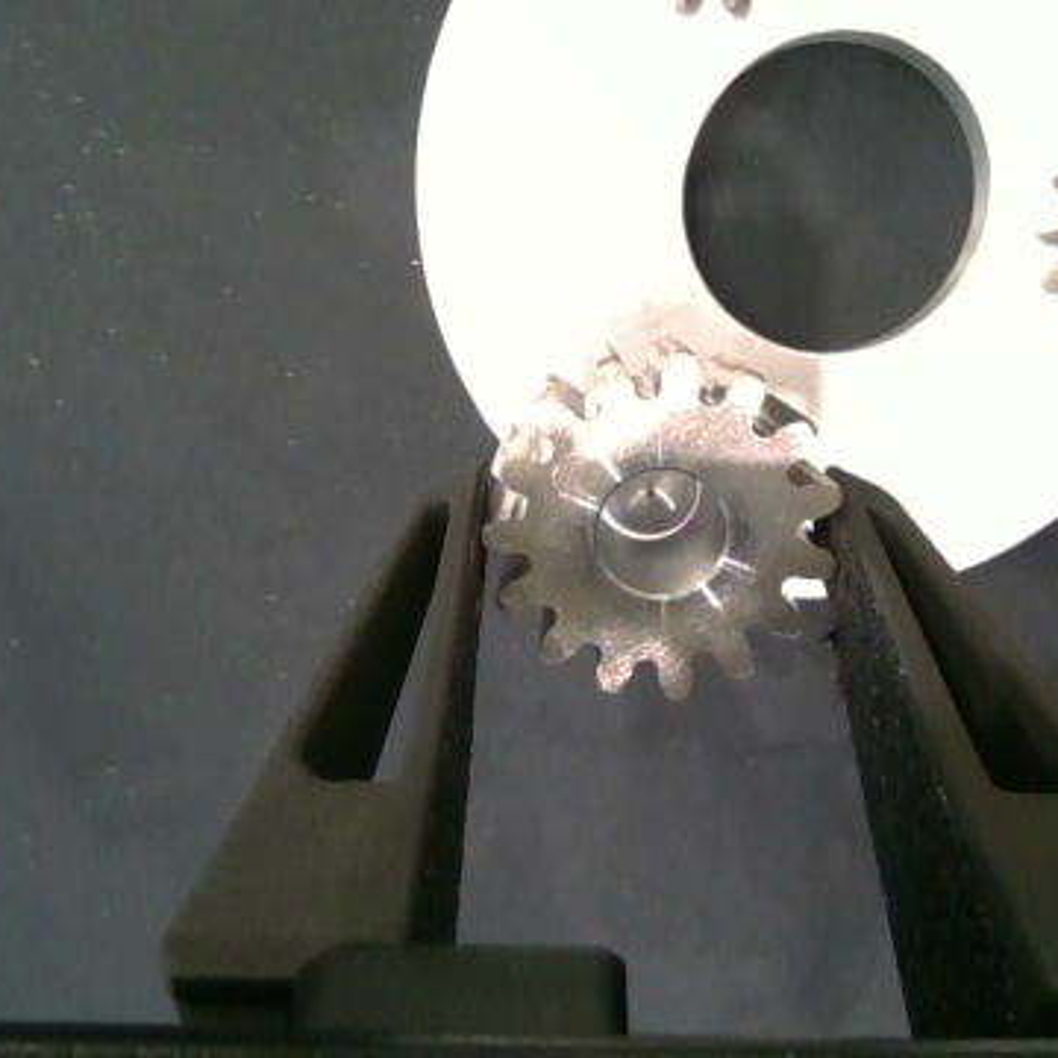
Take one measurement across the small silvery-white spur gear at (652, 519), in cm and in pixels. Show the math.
Physical size: about 3.6 cm
Endpoints: (501, 447), (782, 581)
Size in the image = sqrt((782 - 501)^2 + (581 - 447)^2) = 311 px
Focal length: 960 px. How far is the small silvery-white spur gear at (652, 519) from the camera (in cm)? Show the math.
Depth = focal length * physical size / size in the image = 960 * 3.6 / 311 = 11.1 cm
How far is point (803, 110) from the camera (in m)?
0.160
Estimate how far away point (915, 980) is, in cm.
8.6
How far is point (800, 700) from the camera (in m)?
0.187
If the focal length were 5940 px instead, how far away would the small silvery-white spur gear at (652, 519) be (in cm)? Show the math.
Depth = focal length * physical size / size in the image = 5940 * 3.6 / 311 = 68.8 cm
